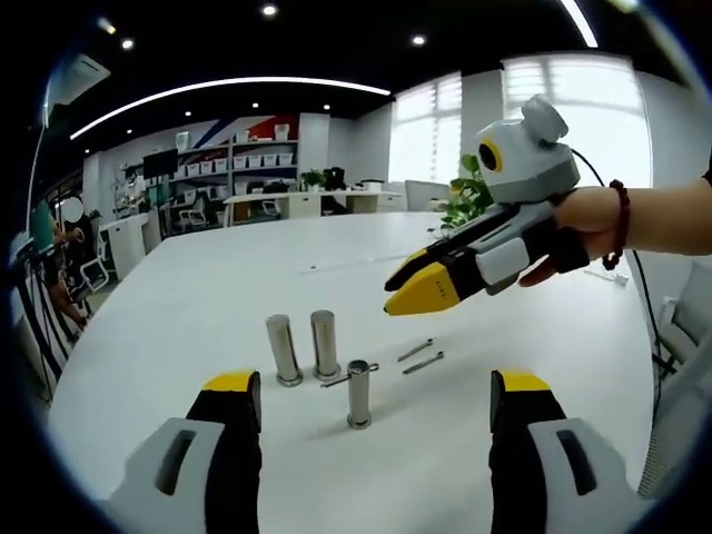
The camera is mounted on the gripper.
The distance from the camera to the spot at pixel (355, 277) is 41.8 centimetres.
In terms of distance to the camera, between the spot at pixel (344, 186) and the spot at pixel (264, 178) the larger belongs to the spot at pixel (264, 178).
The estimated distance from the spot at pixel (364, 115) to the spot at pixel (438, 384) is 626.5 centimetres.
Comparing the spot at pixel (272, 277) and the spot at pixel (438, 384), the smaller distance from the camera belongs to the spot at pixel (438, 384).
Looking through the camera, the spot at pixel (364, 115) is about 499.8 centimetres away.
